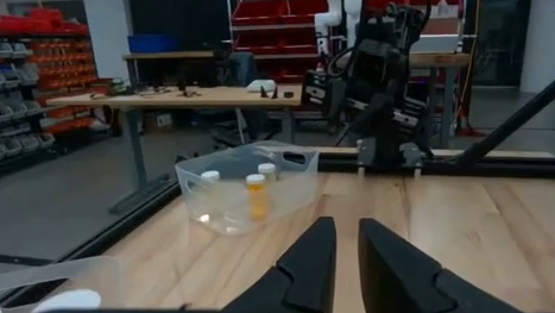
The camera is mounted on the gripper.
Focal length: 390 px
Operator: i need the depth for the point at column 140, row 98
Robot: 263.7 cm from the camera.
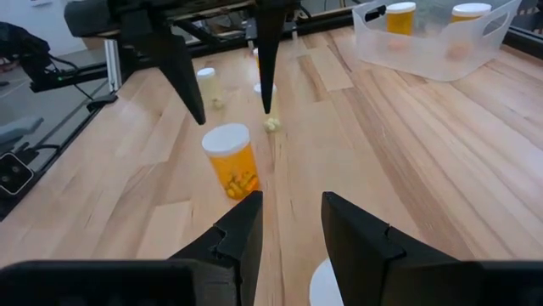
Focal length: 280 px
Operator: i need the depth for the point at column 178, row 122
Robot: 43.5 cm from the camera.
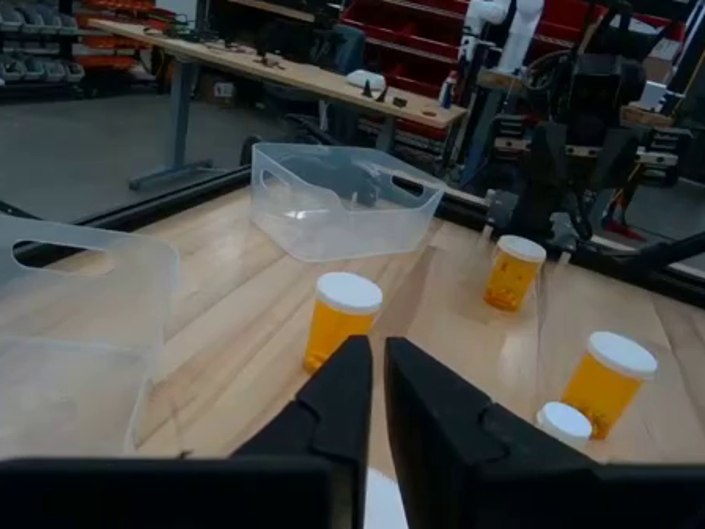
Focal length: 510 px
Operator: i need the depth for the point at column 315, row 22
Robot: 293.5 cm from the camera.
